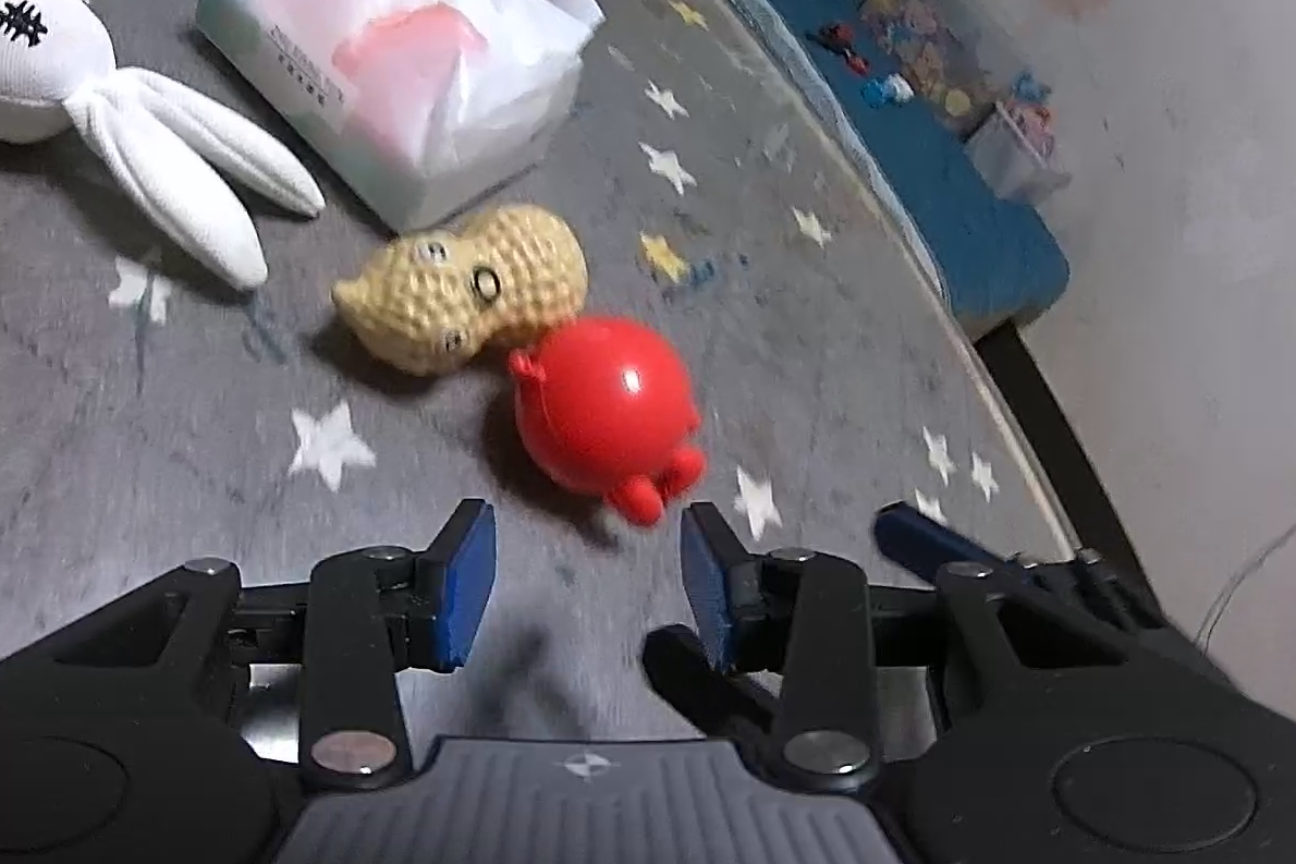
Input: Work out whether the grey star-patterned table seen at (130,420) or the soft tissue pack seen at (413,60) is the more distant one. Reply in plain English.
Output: From the camera's viewpoint, the farther of the grey star-patterned table seen at (130,420) and the soft tissue pack seen at (413,60) is the soft tissue pack.
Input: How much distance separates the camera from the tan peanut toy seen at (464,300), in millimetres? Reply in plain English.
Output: The depth of the tan peanut toy seen at (464,300) is 207 mm.
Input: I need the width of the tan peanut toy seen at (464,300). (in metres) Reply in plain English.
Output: The width of the tan peanut toy seen at (464,300) is 0.034 m.
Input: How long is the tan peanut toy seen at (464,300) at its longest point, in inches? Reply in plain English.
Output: Tip to tip, the tan peanut toy seen at (464,300) measures about 2.7 in.
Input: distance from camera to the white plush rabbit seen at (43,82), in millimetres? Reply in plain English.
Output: The depth of the white plush rabbit seen at (43,82) is 173 mm.
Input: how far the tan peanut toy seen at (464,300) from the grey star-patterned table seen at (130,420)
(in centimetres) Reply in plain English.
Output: The distance of the tan peanut toy seen at (464,300) from the grey star-patterned table seen at (130,420) is about 9.2 cm.
